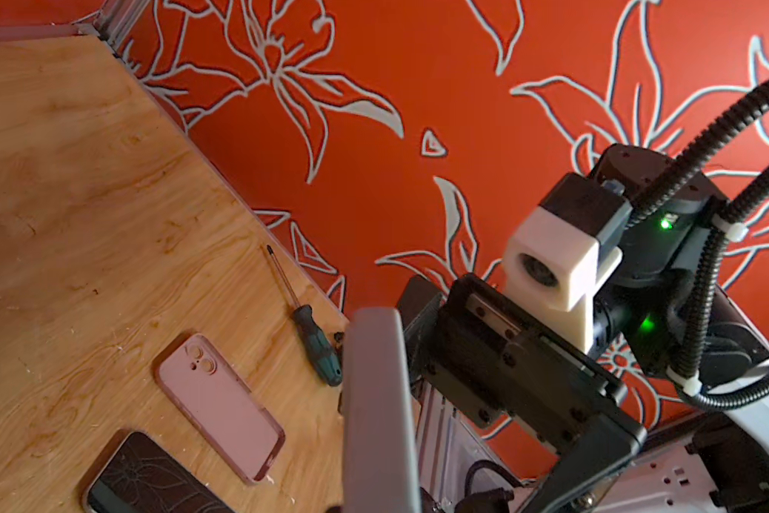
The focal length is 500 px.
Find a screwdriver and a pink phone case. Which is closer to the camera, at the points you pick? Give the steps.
Screwdriver: at (323, 359), depth ≈ 64.8 cm
Pink phone case: at (200, 381), depth ≈ 51.4 cm
Comparison: 51.4 < 64.8
Answer: pink phone case
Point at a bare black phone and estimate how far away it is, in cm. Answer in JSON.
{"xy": [145, 498], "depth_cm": 40.7}
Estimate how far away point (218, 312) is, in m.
0.589
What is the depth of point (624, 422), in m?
0.226
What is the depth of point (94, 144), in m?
0.583
